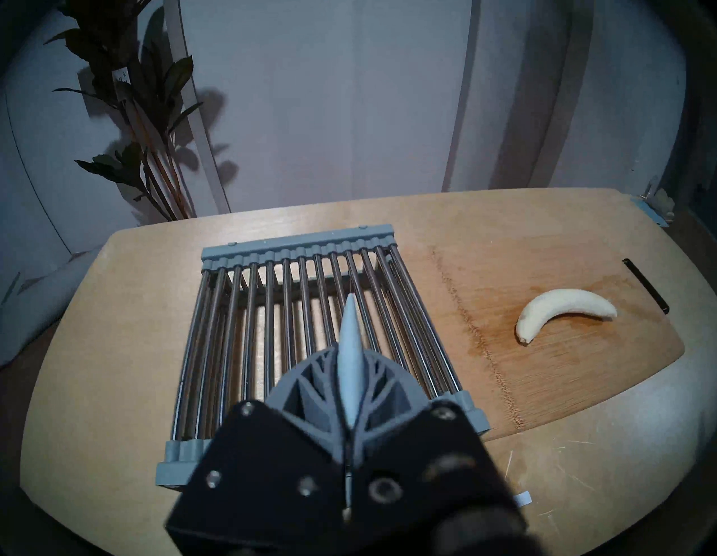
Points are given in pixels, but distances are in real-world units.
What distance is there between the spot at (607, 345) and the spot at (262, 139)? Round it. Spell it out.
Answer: One hundred sixty-one centimetres
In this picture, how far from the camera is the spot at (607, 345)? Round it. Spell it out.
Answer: Twenty-eight centimetres
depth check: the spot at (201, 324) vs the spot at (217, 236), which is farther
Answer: The spot at (217, 236)
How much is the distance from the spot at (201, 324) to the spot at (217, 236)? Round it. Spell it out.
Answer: Twenty-seven centimetres
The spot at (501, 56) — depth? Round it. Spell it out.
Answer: One hundred twenty-eight centimetres
